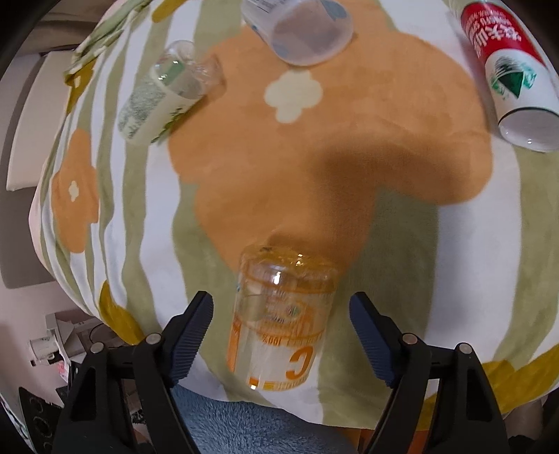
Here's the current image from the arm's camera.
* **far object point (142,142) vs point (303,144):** point (142,142)
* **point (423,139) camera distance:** 0.095 metres
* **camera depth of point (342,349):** 0.134 metres
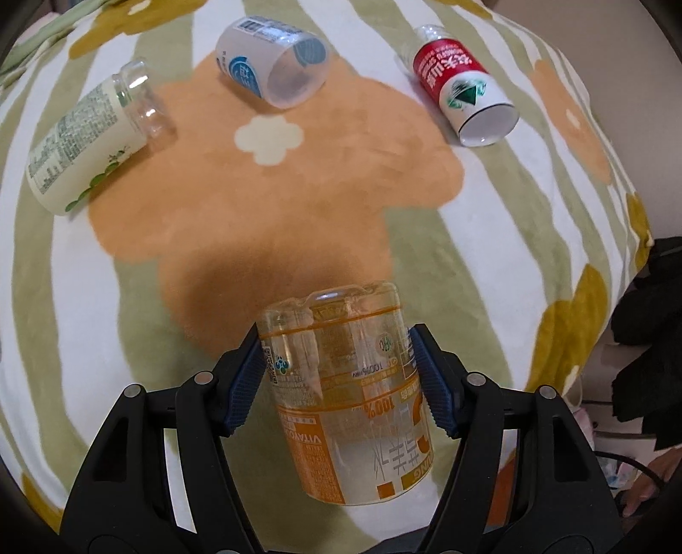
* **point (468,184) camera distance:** 0.177 metres
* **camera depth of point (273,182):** 0.146 metres
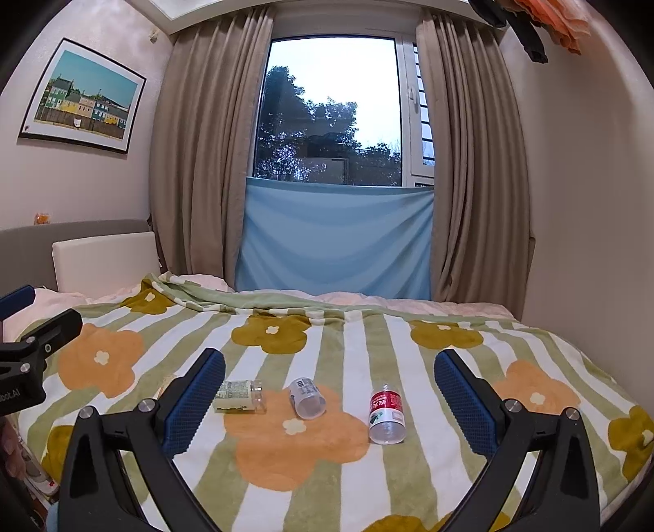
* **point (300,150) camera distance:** 1.259 metres
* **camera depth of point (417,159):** 1.215 metres
